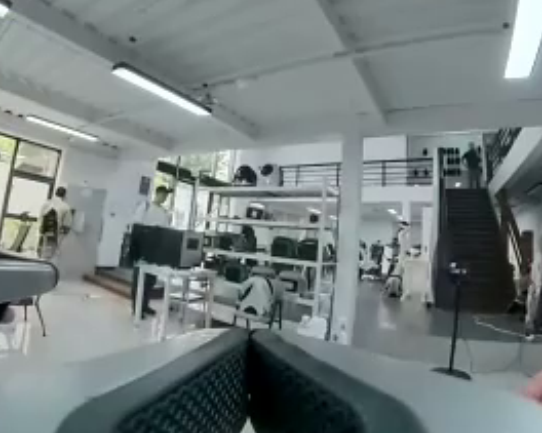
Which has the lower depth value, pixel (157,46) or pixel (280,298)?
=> pixel (157,46)
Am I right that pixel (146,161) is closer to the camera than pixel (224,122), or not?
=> No
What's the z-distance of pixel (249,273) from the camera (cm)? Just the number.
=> 375
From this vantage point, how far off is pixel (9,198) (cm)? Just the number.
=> 442
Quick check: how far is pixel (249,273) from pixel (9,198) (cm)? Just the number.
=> 445
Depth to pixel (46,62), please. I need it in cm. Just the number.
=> 283
